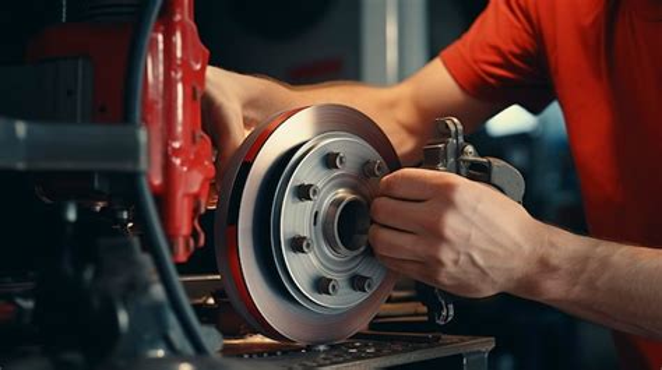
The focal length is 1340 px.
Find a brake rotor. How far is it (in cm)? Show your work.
Pixel: (305, 225)
Edges: (293, 339), (316, 108)
Apparent size = √((316 − 293)² + (339 − 108)²) = 232 px
Physical size ≈ 27.5 cm
Depth = focal length × physical size ÷ apparent size = 1340 × 27.5 ÷ 232 = 158.8 cm
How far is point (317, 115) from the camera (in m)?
1.625
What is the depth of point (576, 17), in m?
2.028
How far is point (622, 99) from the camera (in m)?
1.924
